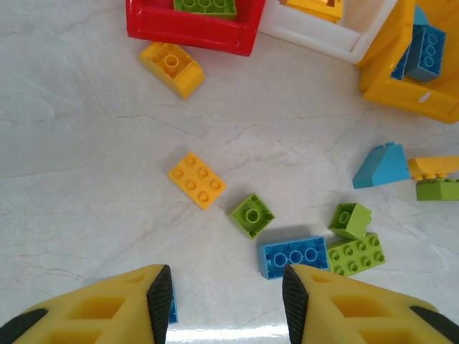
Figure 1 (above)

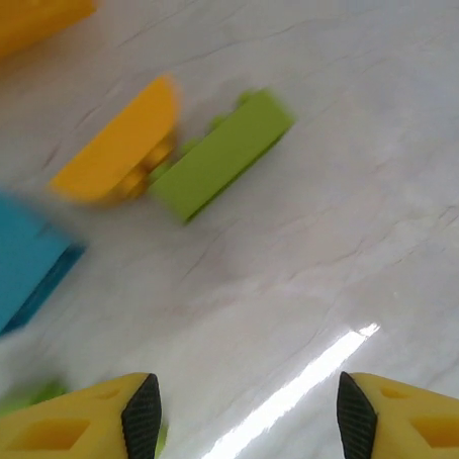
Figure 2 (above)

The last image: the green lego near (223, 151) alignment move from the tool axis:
1.0 centimetres left, then 3.6 centimetres up.
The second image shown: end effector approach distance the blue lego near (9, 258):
6.3 centimetres.
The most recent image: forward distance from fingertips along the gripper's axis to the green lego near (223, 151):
9.1 centimetres.
